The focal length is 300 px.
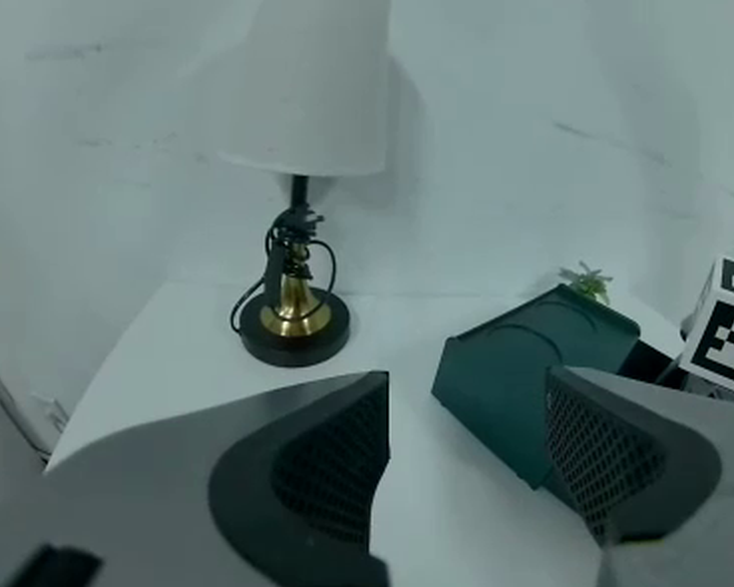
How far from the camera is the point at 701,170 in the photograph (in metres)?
0.366

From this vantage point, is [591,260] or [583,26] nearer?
[583,26]

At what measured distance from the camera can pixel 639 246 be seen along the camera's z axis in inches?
18.39

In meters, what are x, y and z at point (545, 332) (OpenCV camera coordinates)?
(0.202, 0.055, 0.317)

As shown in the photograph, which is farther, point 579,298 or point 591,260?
point 591,260

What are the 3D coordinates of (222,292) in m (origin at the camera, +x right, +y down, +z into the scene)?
(-0.202, 0.004, 0.440)

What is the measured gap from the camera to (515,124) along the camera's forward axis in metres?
0.337

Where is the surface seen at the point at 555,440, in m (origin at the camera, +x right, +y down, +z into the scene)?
(0.058, 0.053, 0.088)

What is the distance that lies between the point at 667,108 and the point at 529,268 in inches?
16.87

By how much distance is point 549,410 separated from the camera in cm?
9.2

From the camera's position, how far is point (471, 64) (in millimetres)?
295

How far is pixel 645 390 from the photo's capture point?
6.1 centimetres

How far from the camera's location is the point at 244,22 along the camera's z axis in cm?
27.4

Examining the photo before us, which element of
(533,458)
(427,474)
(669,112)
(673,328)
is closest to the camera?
(533,458)

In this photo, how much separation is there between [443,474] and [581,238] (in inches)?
17.72

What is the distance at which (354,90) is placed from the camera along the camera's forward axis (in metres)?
0.212

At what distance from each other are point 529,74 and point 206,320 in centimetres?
53.9

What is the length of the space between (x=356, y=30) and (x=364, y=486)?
27.5cm

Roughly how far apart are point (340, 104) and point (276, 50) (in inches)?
2.52

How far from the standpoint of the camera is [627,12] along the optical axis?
0.707ft

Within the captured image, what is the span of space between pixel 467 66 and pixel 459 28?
0.051 m

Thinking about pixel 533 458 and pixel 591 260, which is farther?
pixel 591 260

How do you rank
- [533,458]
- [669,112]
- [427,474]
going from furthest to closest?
[669,112]
[427,474]
[533,458]
